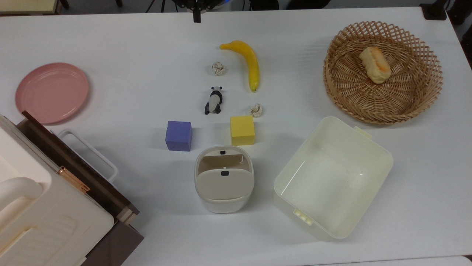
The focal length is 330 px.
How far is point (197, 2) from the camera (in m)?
0.619
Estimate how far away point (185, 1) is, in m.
0.635
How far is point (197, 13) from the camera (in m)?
0.654
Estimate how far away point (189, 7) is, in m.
0.638
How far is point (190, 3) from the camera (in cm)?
62.9
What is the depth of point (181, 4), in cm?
63.0
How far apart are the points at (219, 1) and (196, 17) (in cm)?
6.9
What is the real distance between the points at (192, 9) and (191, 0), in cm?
2.9
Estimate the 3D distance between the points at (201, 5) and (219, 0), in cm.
3.8
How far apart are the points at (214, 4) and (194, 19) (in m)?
0.061
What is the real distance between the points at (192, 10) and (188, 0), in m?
0.033
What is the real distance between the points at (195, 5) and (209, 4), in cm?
3.4
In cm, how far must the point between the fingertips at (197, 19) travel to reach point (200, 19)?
1.3
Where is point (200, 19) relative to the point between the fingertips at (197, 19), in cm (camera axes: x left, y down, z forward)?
-0.8, 0.3, -1.0
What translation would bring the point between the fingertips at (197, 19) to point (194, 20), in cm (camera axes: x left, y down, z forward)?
0.4, 0.6, -1.4
